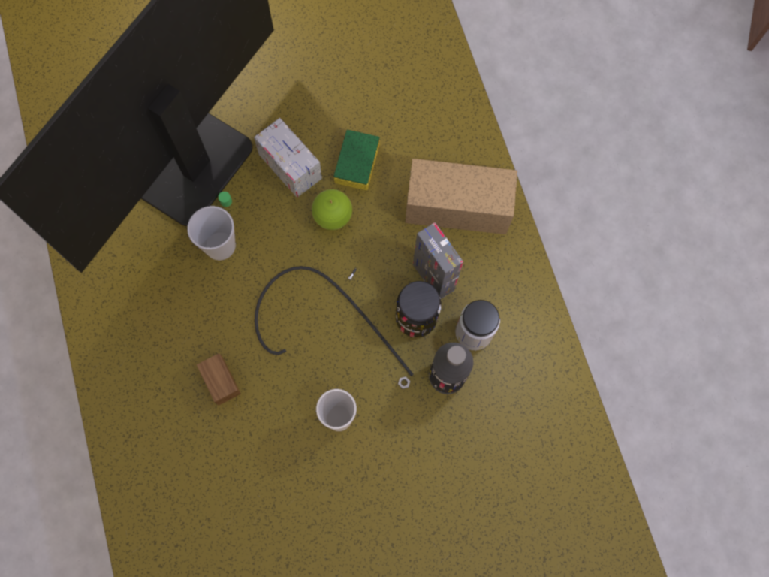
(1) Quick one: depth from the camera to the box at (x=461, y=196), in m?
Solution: approx. 1.6 m
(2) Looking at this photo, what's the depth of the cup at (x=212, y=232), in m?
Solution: approx. 1.6 m
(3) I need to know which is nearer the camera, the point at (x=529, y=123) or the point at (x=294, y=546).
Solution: the point at (x=294, y=546)
